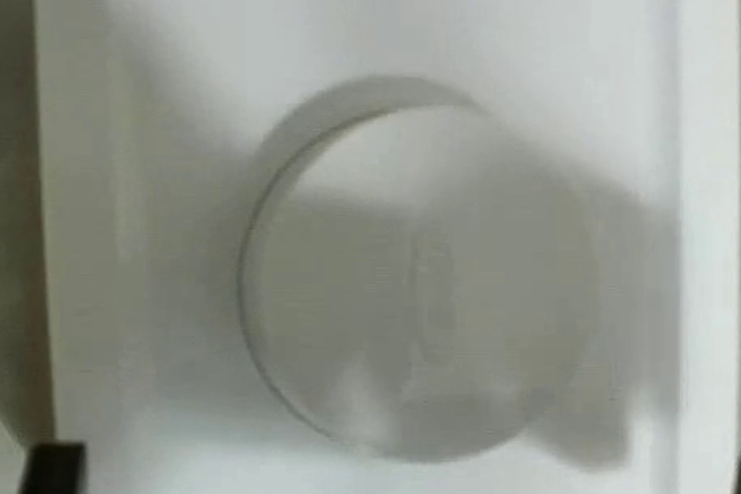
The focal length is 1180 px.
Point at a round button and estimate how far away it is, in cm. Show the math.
Location: (422, 262)
Opposite edges: (301, 418), (536, 153)
Span in the image = √((536 - 301)² + (418 - 153)²) = 354 px
True span ≈ 5.1 cm
Distance = focal length · true span / span in the image = 1180 · 5.1 / 354 = 17.0 cm
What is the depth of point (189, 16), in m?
0.164
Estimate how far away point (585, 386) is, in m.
0.186
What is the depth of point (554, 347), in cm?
17.5
